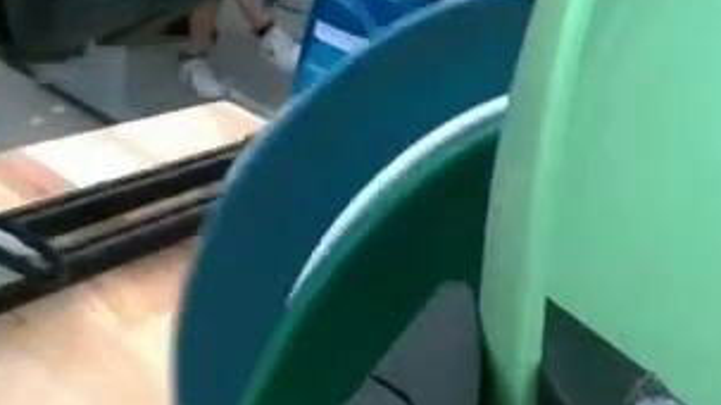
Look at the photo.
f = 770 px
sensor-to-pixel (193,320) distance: 0.242 m.
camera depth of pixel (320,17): 0.543 m.
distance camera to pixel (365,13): 0.519 m.
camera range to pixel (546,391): 0.074 m.
